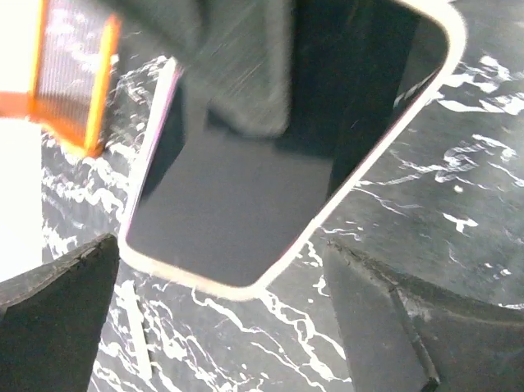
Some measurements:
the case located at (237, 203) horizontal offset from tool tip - 0.7 cm right
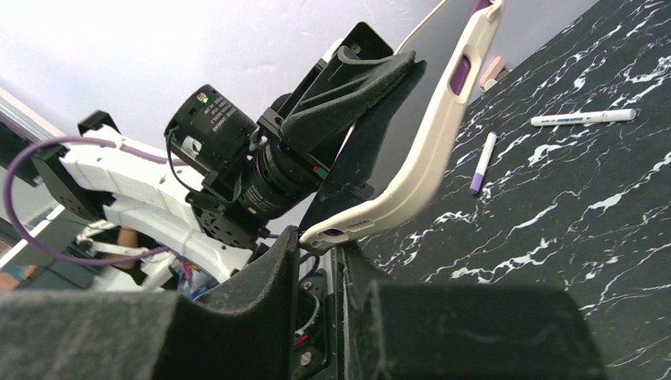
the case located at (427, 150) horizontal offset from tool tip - 3.2 cm right
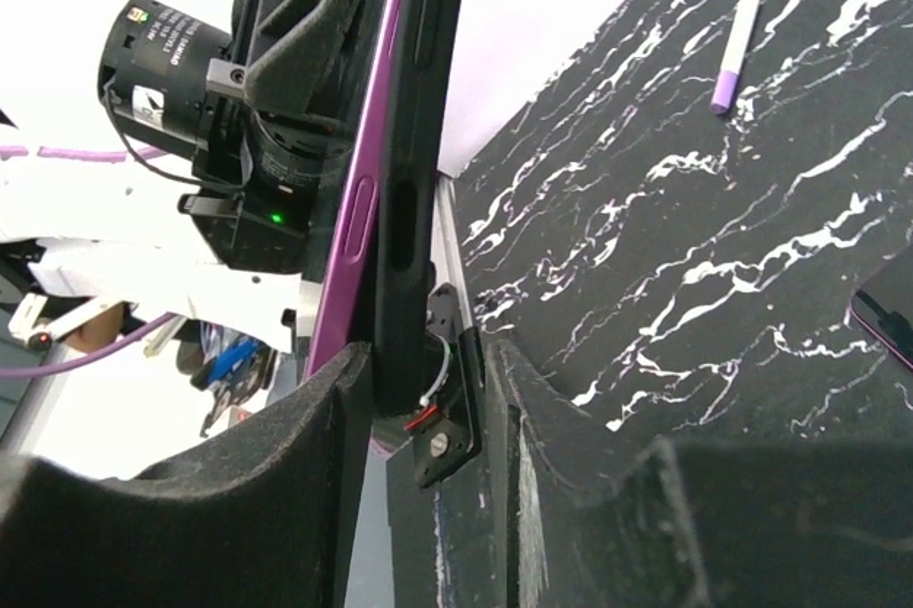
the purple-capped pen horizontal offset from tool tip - 21.3 cm right
